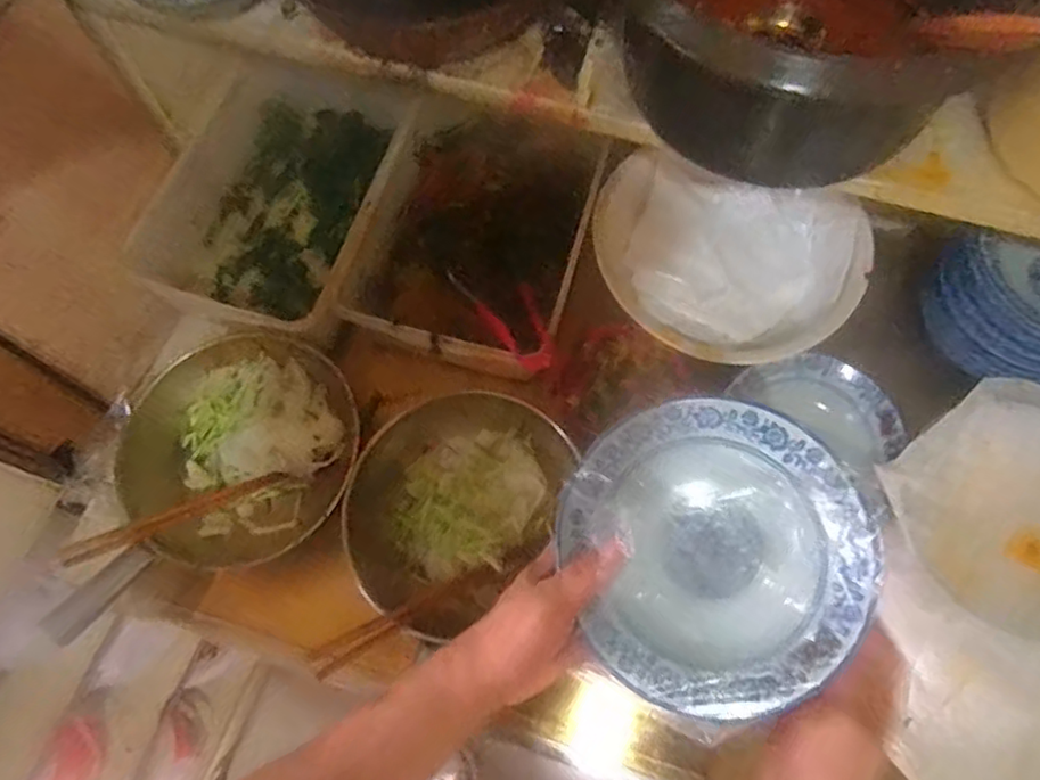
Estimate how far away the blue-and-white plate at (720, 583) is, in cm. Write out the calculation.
Edges: (714, 397), (716, 730)
Real size ≈ 19.1 cm
Size in pixels = √((716 - 714)² + (730 - 397)²) = 333 px
Focal length ≈ 700 px
Distance from the camera = focal length · real size / size in pixels = 700 · 19.1 / 333 = 40.2 cm
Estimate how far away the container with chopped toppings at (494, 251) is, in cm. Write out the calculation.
Edges: (532, 113), (448, 364)
Real size ≈ 28.1 cm
Size in pixels = √((532 - 448)² + (364 - 113)²) = 265 px
Distance from the camera = focal length · real size / size in pixels = 700 · 28.1 / 265 = 74.2 cm
